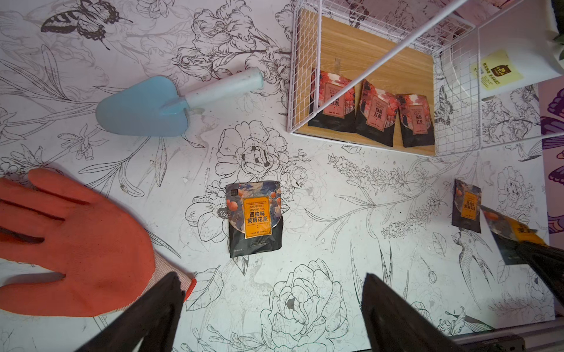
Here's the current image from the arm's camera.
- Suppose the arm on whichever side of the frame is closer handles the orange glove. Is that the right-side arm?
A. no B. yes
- A
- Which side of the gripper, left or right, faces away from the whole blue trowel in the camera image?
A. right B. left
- A
